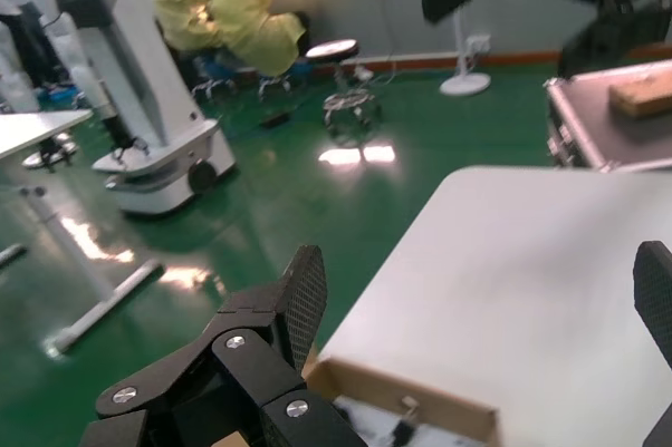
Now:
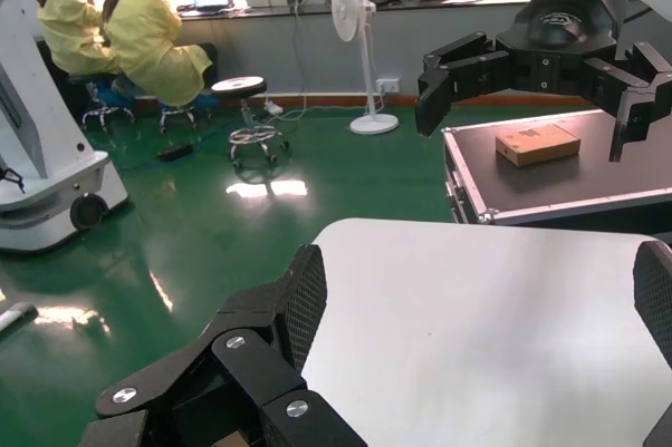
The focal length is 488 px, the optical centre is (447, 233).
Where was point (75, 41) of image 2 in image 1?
[184, 19]
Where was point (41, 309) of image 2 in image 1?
[167, 267]
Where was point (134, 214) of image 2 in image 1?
[240, 180]
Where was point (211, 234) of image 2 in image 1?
[311, 198]
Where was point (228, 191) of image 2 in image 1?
[324, 156]
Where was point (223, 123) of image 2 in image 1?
[317, 90]
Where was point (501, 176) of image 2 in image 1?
[617, 129]
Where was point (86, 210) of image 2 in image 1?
[200, 175]
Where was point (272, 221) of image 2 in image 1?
[367, 184]
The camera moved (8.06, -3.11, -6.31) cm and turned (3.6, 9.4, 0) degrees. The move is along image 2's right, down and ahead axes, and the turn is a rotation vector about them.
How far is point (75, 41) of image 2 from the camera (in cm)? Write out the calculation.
Same point in image 1: (184, 19)
Lens distortion: small
Without the rotation = (184, 19) rotated by (-3.6, -9.4, 0) degrees = (79, 33)
Parallax in y = 33 - 41 = -8 px, too small to triangulate
Estimated depth: about 333.8 cm
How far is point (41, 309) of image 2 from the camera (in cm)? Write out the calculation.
Same point in image 1: (167, 267)
Lens distortion: small
Without the rotation = (167, 267) rotated by (-3.6, -9.4, 0) degrees = (46, 304)
Parallax in x = 46 - 41 = 5 px, too small to triangulate
Estimated depth: about 189.9 cm
